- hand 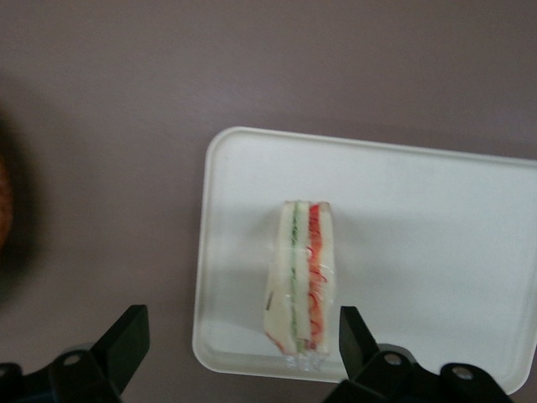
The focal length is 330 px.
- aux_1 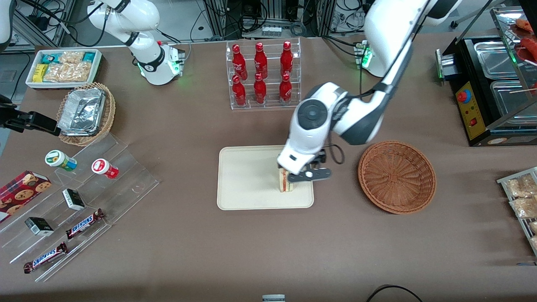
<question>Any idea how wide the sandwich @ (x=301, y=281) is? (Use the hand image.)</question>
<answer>6.1cm</answer>
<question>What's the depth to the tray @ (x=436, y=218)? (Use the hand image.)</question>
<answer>34.4cm</answer>
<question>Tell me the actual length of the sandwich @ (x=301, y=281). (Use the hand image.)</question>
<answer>14.7cm</answer>
